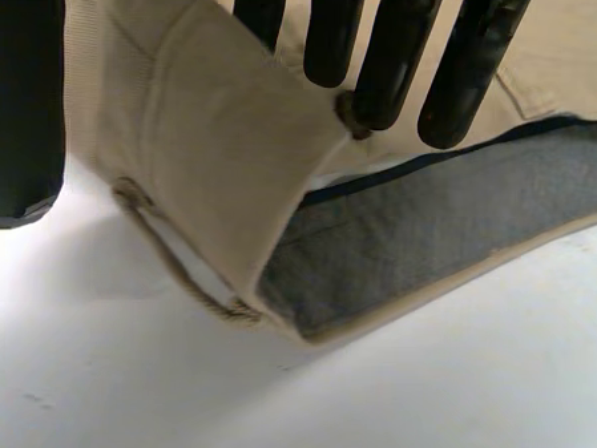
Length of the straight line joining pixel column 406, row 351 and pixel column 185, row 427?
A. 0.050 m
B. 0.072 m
B.
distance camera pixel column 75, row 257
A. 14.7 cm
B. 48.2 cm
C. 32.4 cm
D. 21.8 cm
A.
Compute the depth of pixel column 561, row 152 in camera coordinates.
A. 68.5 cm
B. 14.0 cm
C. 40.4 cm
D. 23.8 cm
D.
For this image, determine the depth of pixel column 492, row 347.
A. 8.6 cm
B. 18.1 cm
B.
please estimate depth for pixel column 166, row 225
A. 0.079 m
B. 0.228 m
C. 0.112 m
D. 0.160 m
D.
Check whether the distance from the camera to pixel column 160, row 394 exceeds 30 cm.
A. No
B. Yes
A.
